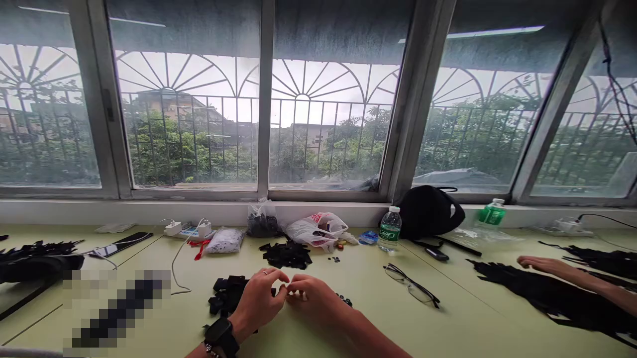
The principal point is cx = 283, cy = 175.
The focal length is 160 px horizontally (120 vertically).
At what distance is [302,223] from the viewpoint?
67.9cm

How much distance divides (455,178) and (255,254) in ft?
4.56

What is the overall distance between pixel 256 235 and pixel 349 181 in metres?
0.68

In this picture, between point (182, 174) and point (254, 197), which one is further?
point (182, 174)

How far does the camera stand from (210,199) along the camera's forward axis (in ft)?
2.69

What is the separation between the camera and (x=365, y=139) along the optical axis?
2.71 meters

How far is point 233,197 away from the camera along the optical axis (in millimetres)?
810

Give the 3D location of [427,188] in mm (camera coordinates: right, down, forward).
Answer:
(663, 77, 716)

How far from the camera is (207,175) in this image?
5213mm

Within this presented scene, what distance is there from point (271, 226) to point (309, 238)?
0.536ft

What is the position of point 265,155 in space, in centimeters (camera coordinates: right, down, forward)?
(-8.6, -12.8, 75.3)

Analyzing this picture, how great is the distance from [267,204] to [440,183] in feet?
3.96

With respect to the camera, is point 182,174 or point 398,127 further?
point 182,174

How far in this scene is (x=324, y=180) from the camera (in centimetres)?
113.3

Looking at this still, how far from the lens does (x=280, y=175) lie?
5.84 m

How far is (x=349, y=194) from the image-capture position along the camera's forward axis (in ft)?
2.96

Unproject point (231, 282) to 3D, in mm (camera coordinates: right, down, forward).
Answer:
(-138, 376, 414)

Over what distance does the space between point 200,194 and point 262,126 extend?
21.74 inches

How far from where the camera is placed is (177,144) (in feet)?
17.61

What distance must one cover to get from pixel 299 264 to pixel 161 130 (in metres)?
6.99
